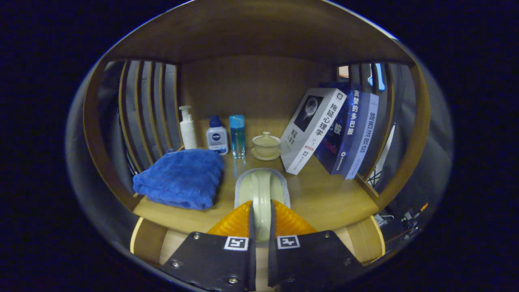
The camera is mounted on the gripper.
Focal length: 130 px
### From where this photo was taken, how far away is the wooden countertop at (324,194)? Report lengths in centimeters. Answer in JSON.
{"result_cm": 25.6}

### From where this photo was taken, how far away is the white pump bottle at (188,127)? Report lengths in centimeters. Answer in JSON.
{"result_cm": 35.2}

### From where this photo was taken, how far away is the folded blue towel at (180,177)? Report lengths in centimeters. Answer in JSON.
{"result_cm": 21.0}

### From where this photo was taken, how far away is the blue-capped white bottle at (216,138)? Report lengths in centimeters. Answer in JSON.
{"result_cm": 37.6}

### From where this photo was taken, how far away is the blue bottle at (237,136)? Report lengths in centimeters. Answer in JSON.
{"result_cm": 36.4}

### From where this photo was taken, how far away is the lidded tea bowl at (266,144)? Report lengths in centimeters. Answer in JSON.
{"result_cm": 35.3}

